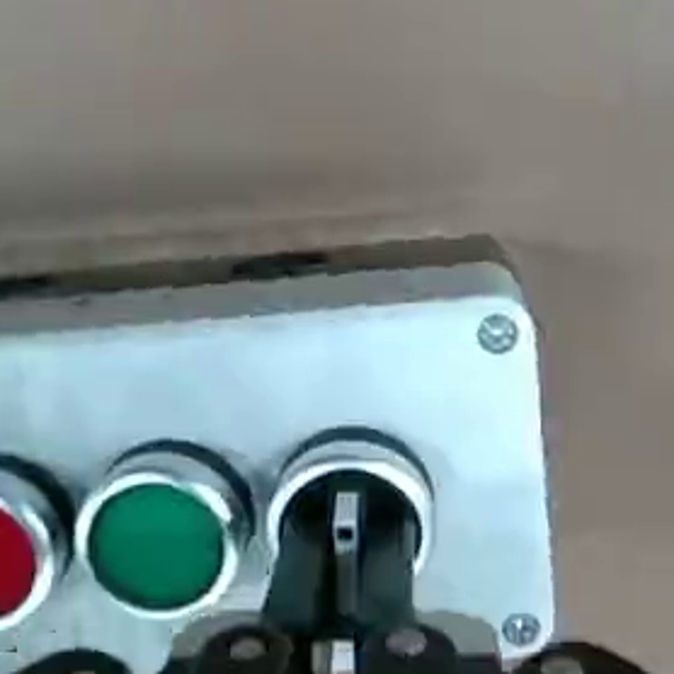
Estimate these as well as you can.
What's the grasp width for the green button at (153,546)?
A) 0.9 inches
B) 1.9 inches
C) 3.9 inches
A
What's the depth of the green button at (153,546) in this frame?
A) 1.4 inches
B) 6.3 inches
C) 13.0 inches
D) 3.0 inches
B
